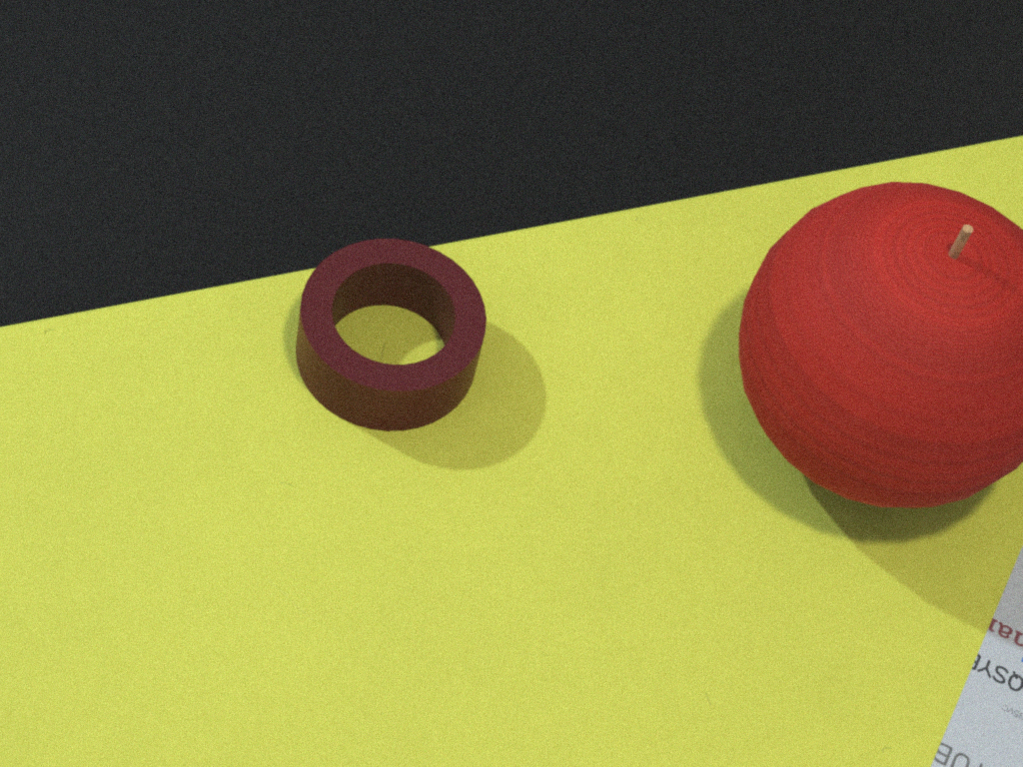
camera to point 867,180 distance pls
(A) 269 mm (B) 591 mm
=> B
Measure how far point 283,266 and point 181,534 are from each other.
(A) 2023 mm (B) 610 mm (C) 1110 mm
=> C
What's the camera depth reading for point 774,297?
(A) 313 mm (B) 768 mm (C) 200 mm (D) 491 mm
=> D
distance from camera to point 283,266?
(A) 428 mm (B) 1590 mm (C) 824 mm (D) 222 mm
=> B
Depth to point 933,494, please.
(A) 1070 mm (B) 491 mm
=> B
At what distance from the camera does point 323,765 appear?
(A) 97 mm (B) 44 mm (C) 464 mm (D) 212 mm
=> C
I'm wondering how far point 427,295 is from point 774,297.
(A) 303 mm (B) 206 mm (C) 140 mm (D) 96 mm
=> D
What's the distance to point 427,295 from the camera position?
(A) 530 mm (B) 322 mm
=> A
